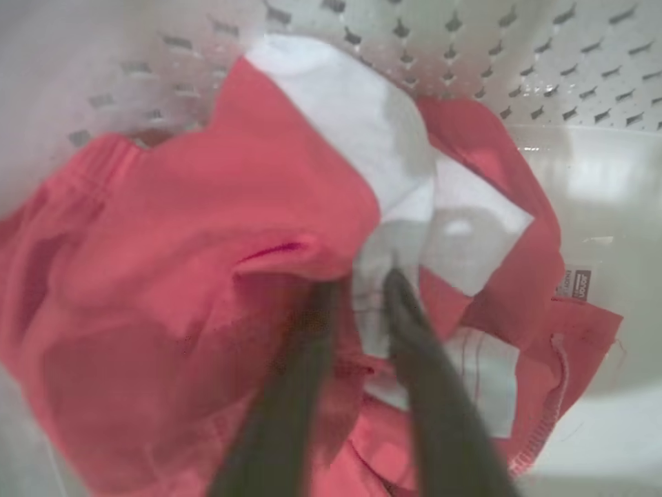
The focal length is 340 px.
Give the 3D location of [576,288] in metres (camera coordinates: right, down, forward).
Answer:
(0.121, 0.020, 0.154)

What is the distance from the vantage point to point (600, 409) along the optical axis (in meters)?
0.165

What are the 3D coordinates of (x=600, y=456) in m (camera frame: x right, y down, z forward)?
(0.149, 0.117, 0.170)

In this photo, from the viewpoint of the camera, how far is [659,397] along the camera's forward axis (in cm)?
15.3

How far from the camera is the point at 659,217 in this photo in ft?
0.449

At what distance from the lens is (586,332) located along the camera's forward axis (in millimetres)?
149

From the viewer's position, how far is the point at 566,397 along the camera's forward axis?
147mm

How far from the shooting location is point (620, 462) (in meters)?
0.167

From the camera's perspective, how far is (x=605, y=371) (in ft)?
0.526

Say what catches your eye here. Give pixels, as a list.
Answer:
- clothes (174, 242)
- basket (623, 76)

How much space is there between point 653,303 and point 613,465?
0.097 m

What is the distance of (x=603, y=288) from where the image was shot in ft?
0.501
